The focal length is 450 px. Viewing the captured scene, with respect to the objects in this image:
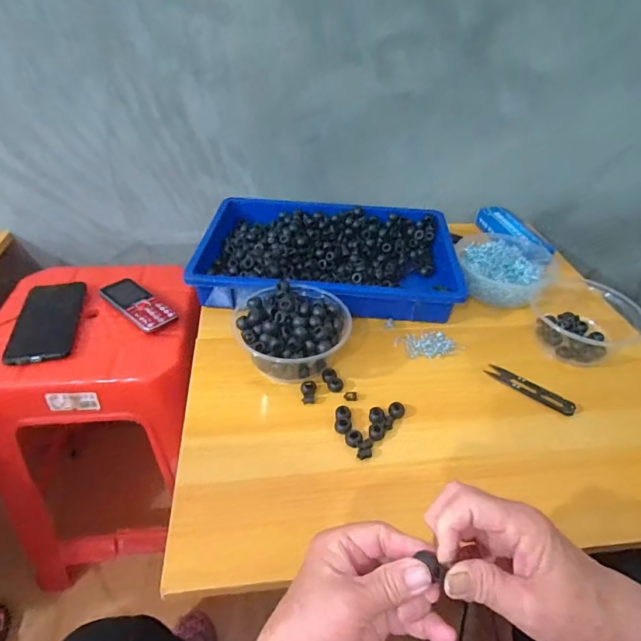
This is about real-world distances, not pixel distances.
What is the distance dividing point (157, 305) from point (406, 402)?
0.377 meters

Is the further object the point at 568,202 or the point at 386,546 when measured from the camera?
the point at 568,202

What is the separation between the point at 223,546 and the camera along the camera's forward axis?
379mm

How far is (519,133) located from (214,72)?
1.694ft

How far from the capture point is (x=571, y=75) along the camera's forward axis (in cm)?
72.6

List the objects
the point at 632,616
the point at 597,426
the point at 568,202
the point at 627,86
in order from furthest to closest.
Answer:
the point at 568,202, the point at 627,86, the point at 597,426, the point at 632,616

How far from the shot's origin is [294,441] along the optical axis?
18.34 inches

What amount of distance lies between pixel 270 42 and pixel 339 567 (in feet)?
2.135

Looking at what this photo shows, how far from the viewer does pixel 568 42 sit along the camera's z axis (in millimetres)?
687

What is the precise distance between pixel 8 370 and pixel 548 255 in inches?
30.02

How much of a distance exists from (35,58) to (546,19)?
2.374 feet

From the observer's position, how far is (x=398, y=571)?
0.263 m

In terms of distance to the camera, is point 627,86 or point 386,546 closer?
point 386,546

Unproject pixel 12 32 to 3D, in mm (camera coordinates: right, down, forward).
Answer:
(-407, -380, 598)

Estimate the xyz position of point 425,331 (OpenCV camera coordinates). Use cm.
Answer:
(13.9, 1.5, 59.3)

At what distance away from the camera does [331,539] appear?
0.948 feet

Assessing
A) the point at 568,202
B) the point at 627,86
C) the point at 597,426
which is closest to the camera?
the point at 597,426

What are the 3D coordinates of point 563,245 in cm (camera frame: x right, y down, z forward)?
(50.9, -15.8, 93.7)

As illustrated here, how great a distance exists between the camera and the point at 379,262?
2.287 ft

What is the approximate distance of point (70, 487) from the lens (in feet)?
3.077

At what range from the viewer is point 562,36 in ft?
2.231

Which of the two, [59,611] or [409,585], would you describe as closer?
[409,585]

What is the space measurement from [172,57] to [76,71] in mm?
136
